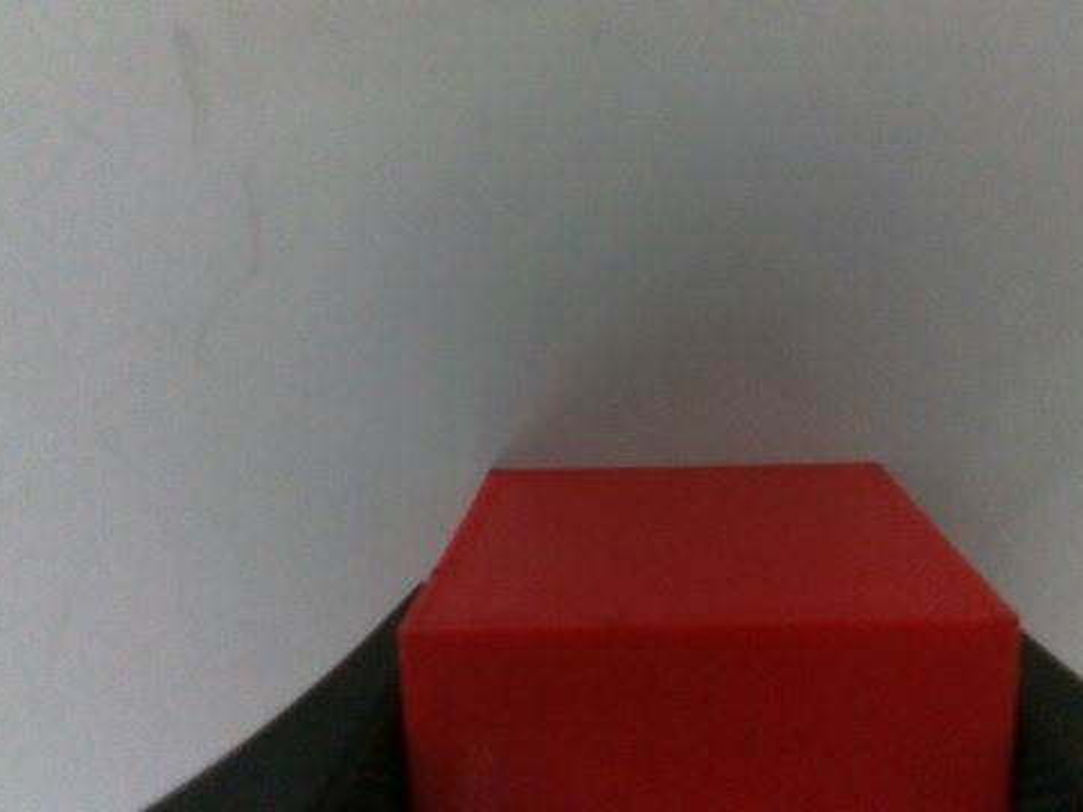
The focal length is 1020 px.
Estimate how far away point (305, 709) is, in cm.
8.9
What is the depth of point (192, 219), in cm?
12.3
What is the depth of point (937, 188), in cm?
12.1
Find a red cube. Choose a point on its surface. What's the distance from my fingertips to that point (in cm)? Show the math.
Where the fingertips would meet: pixel (684, 686), depth: about 11.9 cm
Red cube: pixel (709, 639), depth: about 8.8 cm
Ahead = object depth - fingertip depth = 8.8 - 11.9 = -3.1 cm
Right of the fingertips: about 0.0 cm
Down from the fingertips: about -1.2 cm
Total distance = sqrt(ahead^2 + right^2 + down^2) = sqrt((-3.1)^2 + 0.0^2 + (-1.2)^2) = 3.3 cm
